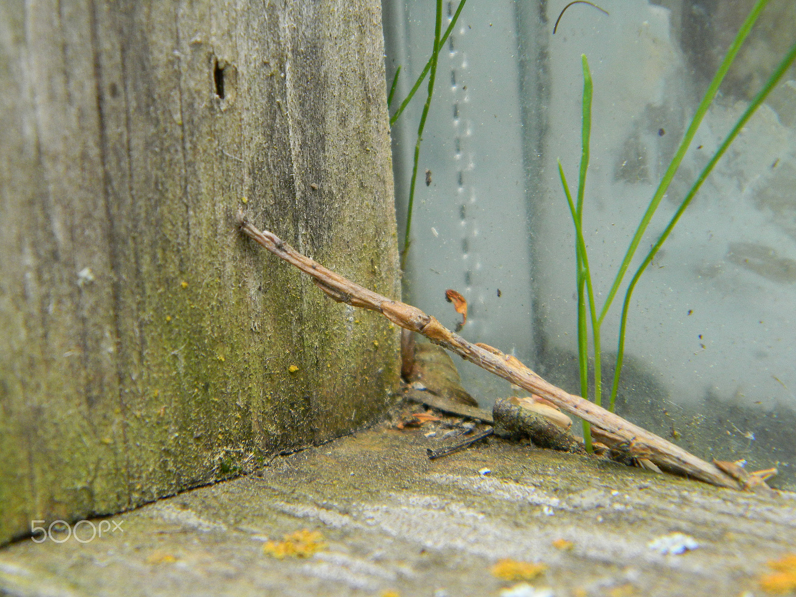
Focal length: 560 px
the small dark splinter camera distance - 10.8 cm.
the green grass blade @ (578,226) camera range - 10.1 cm.
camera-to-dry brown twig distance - 10.0 cm.
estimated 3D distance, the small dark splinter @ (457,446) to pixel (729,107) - 7.9 cm.
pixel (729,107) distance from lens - 10.1 cm.
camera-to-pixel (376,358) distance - 12.4 cm.
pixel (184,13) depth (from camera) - 8.5 cm.
